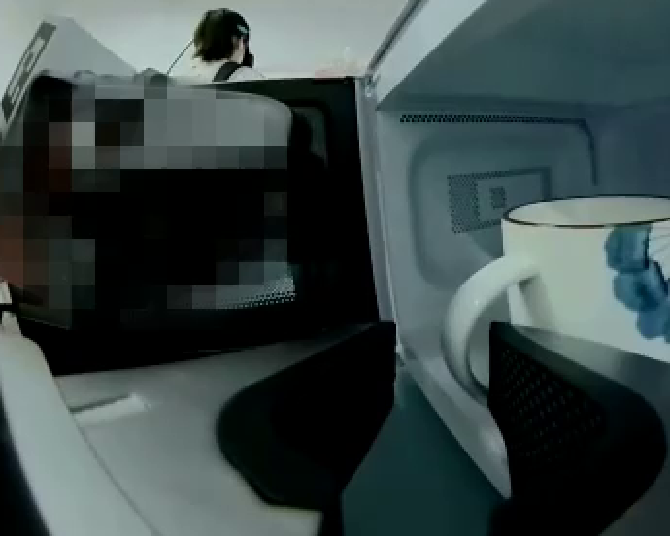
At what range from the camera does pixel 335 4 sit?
8.032 ft

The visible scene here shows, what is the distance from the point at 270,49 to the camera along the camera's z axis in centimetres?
273.1

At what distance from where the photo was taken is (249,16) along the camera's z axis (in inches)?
99.29

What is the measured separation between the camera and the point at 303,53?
108.88 inches

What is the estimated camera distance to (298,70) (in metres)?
2.87

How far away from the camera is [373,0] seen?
240.5cm

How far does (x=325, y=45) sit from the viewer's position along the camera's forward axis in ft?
8.92
